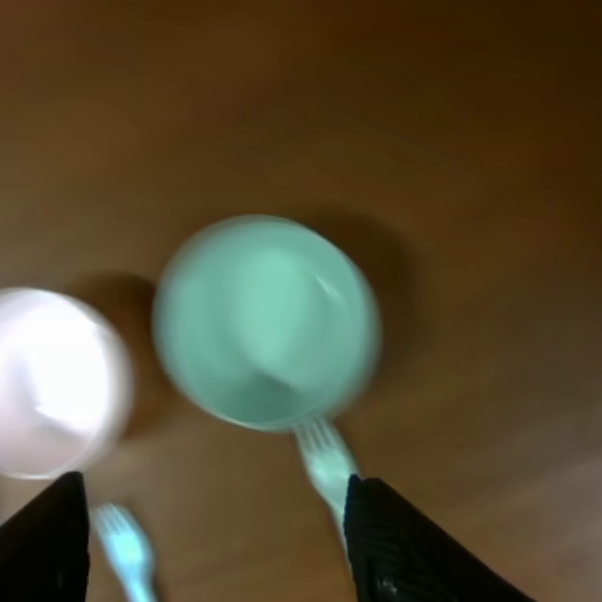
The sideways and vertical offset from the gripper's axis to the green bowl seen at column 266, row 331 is 2.2 centimetres to the right and 10.0 centimetres down.
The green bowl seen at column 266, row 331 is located 27.0 centimetres from the end effector's fingertips.
